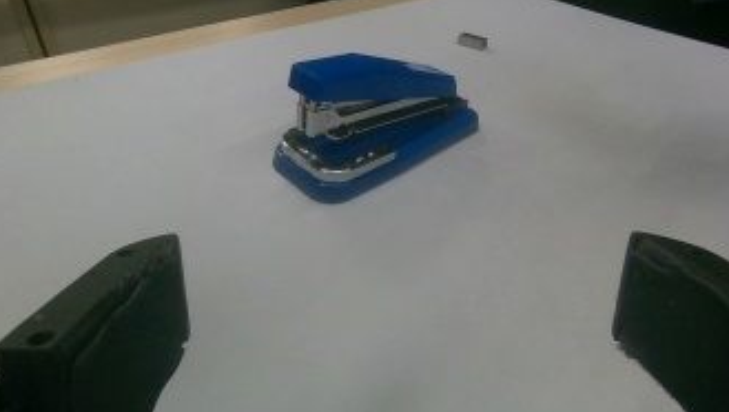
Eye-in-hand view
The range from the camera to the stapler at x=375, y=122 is 0.265 metres.
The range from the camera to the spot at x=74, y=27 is 1.296 metres.
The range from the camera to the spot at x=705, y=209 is 0.273 metres.
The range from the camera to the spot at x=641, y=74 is 0.418 metres.
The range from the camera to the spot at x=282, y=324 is 0.189 metres.
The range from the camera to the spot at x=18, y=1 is 1.177 metres.
